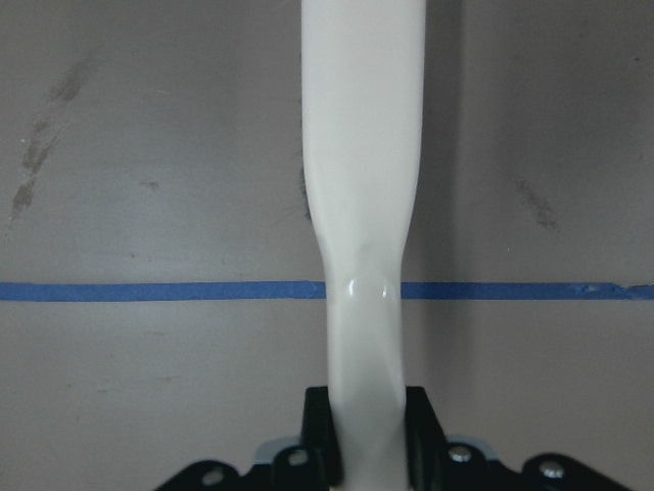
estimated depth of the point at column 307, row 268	266 millimeters
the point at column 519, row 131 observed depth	260 millimeters
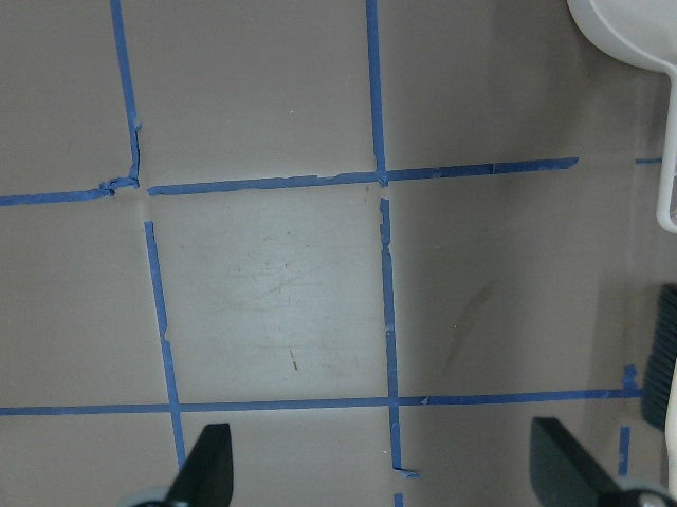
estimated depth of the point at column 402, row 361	514 millimeters
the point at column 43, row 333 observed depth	535 millimeters
